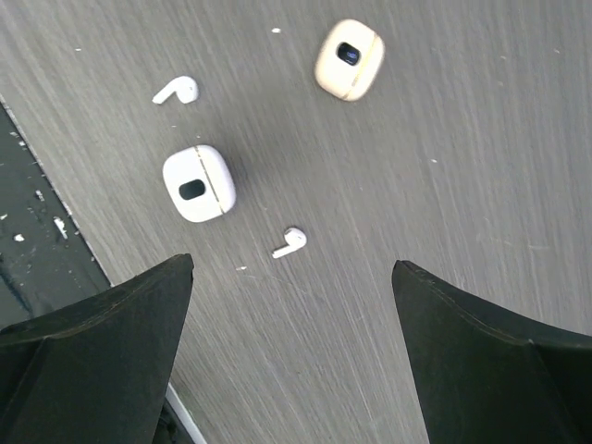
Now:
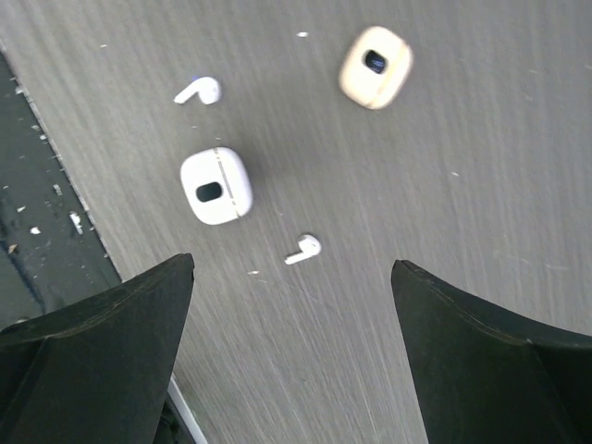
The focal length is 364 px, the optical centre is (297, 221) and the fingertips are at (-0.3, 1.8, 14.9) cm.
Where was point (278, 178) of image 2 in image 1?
[261, 174]
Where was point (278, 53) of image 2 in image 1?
[253, 50]
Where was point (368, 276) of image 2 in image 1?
[355, 266]
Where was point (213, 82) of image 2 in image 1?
[190, 82]
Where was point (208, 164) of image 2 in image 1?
[190, 161]
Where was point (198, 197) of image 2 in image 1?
[181, 195]
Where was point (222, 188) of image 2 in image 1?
[204, 185]
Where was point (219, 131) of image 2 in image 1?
[199, 130]
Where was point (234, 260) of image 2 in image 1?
[221, 257]
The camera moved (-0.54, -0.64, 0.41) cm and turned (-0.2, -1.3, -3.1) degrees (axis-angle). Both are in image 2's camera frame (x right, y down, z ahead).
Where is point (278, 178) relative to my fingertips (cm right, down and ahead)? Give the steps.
In image 1: (261, 174)
Lens distortion: small
Without the rotation = (261, 174) rotated by (0.2, 1.3, 3.1) degrees = (272, 171)
Disparity in y = 171 − 178 = -7 px, too small to triangulate
Estimated depth ≈ 28.4 cm
Right of the camera = (x − centre x) × depth / focal length = (278 − 297) × 28.4 / 364 = -1.5 cm
Down from the camera = (y − centre y) × depth / focal length = (178 − 221) × 28.4 / 364 = -3.4 cm
Offset = (right, down, depth) − fingertips = (-1.5, -3.4, 28.4) − (-0.3, 1.8, 14.9) = (-1.2, -5.2, 13.5) cm
Between the fingers? no
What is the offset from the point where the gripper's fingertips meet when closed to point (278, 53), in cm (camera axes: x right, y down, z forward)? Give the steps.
In image 1: (253, 50)
Lens distortion: small
Without the rotation = (253, 50) rotated by (0.2, 1.3, 3.1) degrees = (271, 47)
Disparity in x = 271 − 278 = -7 px, too small to triangulate
Estimated depth ≈ 26.0 cm
Right of the camera = (x − centre x) × depth / focal length = (278 − 297) × 26.0 / 364 = -1.4 cm
Down from the camera = (y − centre y) × depth / focal length = (53 − 221) × 26.0 / 364 = -12.0 cm
Offset = (right, down, depth) − fingertips = (-1.4, -12.0, 26.0) − (-0.3, 1.8, 14.9) = (-1.1, -13.8, 11.1) cm
Between the fingers? no
